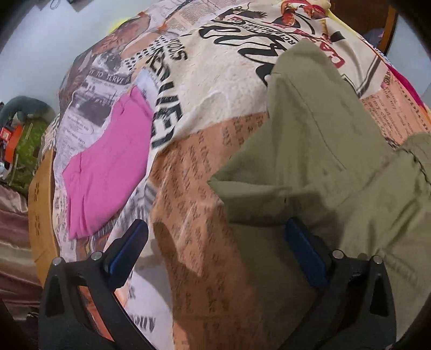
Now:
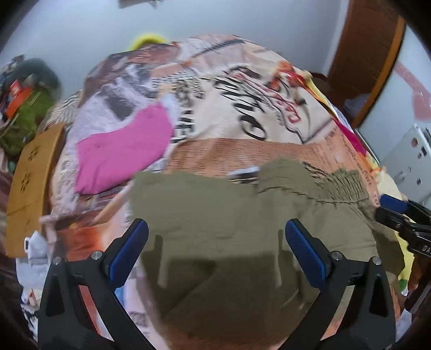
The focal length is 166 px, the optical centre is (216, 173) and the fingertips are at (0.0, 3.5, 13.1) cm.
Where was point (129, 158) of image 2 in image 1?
[112, 180]
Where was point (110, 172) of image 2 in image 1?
[96, 206]
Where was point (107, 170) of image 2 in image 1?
[92, 203]
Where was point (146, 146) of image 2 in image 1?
[125, 157]
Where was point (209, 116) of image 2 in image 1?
[203, 81]
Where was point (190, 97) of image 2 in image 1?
[166, 62]
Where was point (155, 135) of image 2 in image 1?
[133, 137]
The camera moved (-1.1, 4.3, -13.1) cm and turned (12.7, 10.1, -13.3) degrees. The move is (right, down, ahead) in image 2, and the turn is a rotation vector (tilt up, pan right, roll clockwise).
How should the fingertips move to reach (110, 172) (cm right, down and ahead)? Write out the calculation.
In image 1: (96, 206)
Lens distortion: too large to triangulate
Estimated depth ≈ 27.9 cm
Right of the camera ≈ -20.8 cm
Down from the camera ≈ -0.1 cm
From the fingertips = (right, down, depth) - fingertips = (-20.8, -0.1, 27.9) - (0.0, 3.5, 13.1) = (-20.8, -3.6, 14.8) cm
Between the fingers? no
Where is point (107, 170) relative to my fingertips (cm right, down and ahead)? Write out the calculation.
In image 1: (92, 203)
Lens distortion: too large to triangulate
Estimated depth ≈ 28.1 cm
Right of the camera ≈ -21.8 cm
Down from the camera ≈ -0.6 cm
From the fingertips = (right, down, depth) - fingertips = (-21.8, -0.6, 28.1) - (0.0, 3.5, 13.1) = (-21.8, -4.1, 15.0) cm
Between the fingers? no
